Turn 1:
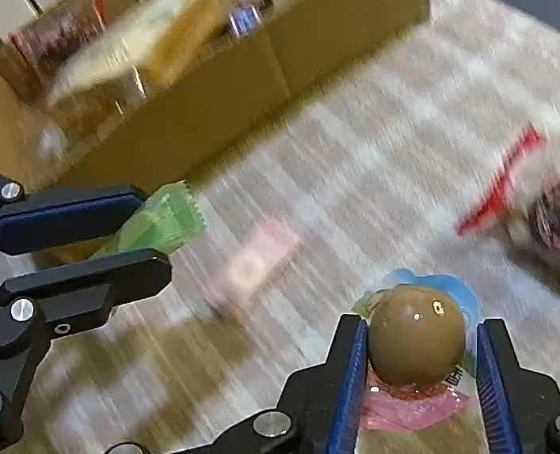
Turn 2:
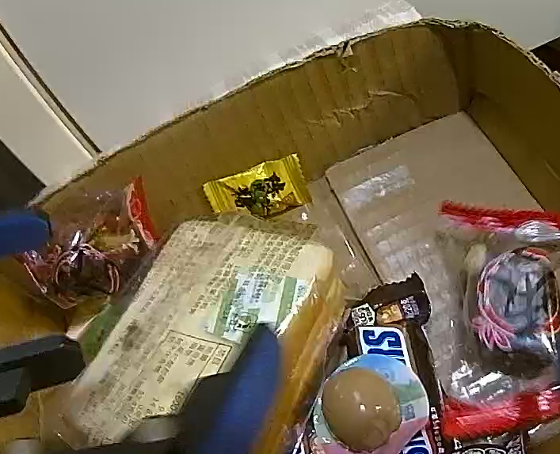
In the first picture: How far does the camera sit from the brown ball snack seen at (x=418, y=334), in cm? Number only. 11.2
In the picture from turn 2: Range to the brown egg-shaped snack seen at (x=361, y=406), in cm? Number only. 14.7
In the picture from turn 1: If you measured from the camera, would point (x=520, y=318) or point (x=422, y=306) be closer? point (x=422, y=306)
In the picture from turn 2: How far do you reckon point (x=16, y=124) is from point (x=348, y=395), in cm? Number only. 25.0
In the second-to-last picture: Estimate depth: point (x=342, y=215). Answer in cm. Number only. 22.1
